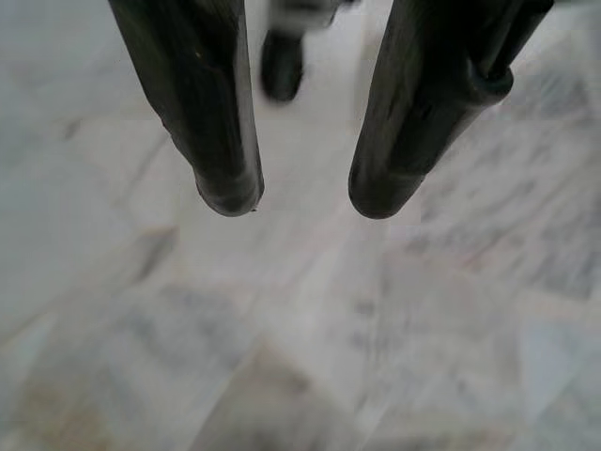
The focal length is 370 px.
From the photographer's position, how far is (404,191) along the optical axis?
86 mm

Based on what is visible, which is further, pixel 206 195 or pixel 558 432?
pixel 558 432

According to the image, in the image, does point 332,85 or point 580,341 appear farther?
point 580,341

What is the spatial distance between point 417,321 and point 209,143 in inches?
30.51

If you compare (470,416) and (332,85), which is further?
(470,416)

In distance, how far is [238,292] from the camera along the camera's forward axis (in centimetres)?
68.6

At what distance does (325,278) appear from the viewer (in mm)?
707

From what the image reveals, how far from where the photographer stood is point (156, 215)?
0.644m

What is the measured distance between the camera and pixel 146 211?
2.106ft

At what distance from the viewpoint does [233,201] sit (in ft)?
0.290

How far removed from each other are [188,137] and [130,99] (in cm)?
63.8

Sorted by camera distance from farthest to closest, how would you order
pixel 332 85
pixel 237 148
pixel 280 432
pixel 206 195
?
pixel 280 432 → pixel 332 85 → pixel 206 195 → pixel 237 148

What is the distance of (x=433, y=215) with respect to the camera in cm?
72.3

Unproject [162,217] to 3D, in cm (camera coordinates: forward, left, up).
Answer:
(64.6, 24.5, 1.4)

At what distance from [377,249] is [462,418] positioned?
0.455 m

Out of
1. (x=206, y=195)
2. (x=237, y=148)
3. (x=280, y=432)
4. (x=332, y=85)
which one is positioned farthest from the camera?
(x=280, y=432)

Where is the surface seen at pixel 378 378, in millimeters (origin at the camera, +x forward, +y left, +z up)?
(777, -158, -320)

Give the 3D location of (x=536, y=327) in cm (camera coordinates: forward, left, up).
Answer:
(82.6, -52.3, -22.8)

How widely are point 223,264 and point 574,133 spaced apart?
771mm

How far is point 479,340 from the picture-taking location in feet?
2.642

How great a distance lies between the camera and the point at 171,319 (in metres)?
0.680

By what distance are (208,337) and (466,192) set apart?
57.2cm

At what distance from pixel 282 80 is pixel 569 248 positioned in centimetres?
71.9
